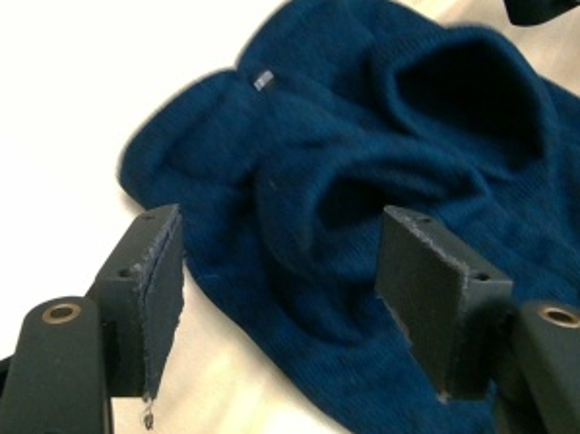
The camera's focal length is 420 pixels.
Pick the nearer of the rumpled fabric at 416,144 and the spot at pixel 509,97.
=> rumpled fabric at 416,144
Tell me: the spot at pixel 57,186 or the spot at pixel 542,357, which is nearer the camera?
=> spot at pixel 542,357
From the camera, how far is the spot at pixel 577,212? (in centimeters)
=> 20.5
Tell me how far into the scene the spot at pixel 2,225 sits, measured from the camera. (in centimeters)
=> 16.5
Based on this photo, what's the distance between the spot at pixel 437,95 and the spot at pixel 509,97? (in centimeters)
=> 3.1
